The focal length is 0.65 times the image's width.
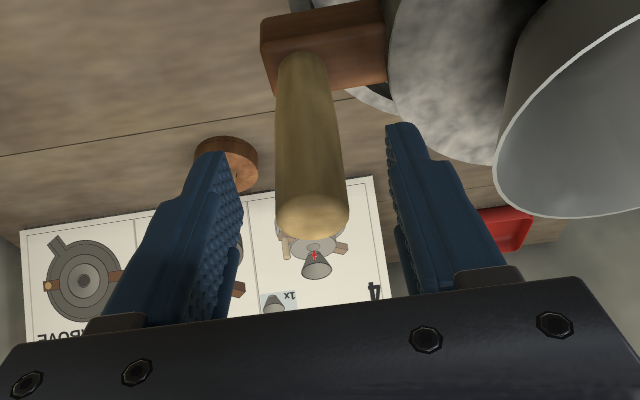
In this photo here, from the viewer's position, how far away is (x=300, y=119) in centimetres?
15.7

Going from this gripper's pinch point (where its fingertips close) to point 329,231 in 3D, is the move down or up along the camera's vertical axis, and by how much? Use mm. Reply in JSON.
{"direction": "down", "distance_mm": 22}

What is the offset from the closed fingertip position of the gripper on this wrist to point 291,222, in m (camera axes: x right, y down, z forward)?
(-0.006, 0.018, -0.011)

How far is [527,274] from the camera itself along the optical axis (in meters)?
0.610

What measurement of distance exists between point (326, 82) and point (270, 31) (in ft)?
0.121

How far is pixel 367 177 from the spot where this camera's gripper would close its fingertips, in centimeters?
31.2

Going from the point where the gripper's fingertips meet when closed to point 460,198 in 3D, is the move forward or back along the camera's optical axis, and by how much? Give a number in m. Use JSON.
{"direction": "back", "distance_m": 0.051}

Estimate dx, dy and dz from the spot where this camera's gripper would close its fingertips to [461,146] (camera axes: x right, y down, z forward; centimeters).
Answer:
(8.1, -1.9, 7.6)

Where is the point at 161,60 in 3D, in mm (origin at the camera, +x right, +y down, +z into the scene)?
(-125, -110, 332)

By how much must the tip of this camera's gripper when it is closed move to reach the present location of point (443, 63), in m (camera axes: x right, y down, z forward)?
(0.058, -0.049, 0.031)

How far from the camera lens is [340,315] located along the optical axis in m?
0.066

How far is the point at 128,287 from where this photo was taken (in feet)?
0.308

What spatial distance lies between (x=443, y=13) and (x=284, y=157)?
8.6 centimetres

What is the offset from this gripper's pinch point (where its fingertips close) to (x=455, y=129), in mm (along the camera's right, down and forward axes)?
(74, -26, 65)

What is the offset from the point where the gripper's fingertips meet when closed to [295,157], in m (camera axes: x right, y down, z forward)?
(-0.005, -0.004, -0.006)

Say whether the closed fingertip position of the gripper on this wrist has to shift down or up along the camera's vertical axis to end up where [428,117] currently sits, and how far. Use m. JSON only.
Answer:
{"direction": "up", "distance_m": 0.031}

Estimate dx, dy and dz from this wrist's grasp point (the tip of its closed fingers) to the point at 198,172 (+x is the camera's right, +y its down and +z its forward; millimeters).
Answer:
(-35, 2, -19)

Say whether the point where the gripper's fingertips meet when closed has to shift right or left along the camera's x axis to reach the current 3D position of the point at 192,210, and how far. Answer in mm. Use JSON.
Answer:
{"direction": "left", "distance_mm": 32}

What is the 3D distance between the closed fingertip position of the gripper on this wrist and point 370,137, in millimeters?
276

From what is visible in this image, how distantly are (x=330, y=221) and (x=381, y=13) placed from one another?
0.331 feet
